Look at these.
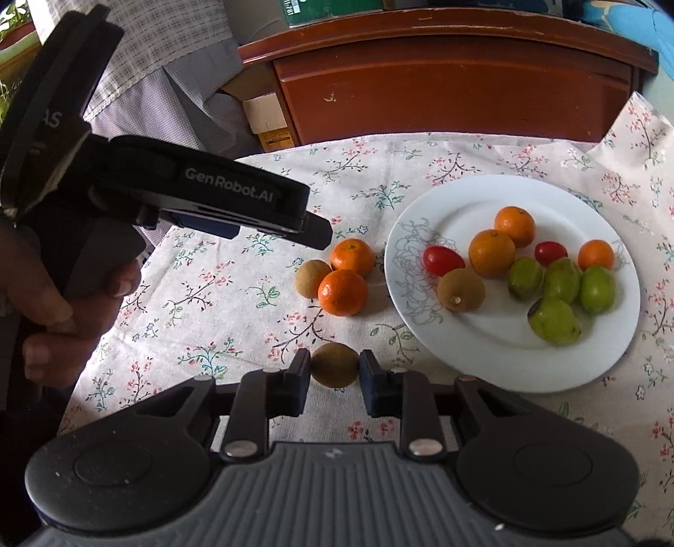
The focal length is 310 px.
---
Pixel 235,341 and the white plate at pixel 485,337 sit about 17.7 cm from each other.
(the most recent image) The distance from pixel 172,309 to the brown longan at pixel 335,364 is 20.4 cm.
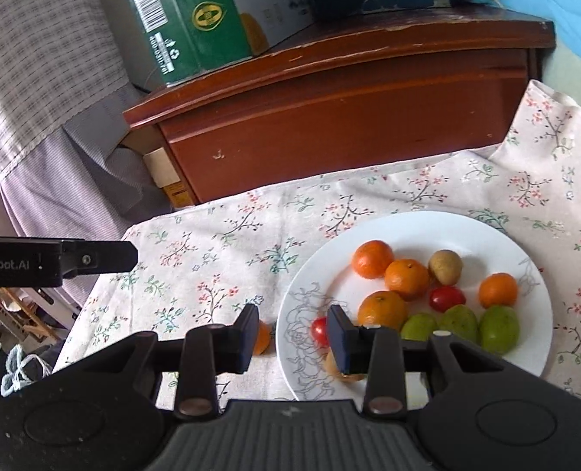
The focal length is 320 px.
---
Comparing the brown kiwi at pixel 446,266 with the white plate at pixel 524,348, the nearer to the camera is the white plate.
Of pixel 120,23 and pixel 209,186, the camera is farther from pixel 120,23.
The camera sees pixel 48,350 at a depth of 66.5 cm.
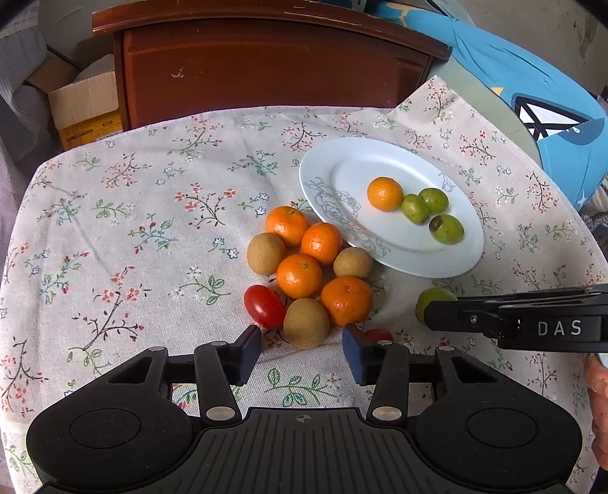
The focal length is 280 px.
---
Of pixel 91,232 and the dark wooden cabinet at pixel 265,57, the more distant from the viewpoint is the dark wooden cabinet at pixel 265,57.
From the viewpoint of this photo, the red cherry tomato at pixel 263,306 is 16.8 cm away.
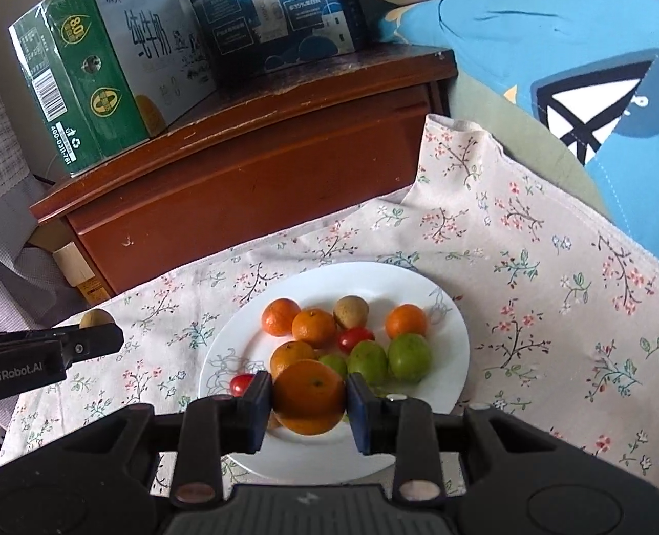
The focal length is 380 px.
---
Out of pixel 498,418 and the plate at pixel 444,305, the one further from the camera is the plate at pixel 444,305.
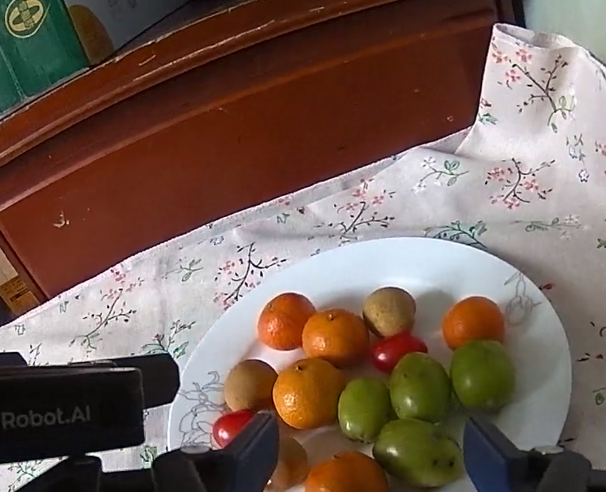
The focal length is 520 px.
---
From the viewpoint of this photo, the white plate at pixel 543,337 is 22.4 cm away.
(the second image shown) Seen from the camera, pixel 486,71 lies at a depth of 25.4 cm.
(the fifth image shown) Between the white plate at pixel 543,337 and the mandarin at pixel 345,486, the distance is 11.7 cm.
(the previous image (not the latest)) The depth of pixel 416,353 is 23.6 cm.
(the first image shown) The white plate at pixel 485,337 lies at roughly 17.5 cm from the camera.
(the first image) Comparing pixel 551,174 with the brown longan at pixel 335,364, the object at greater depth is pixel 551,174.
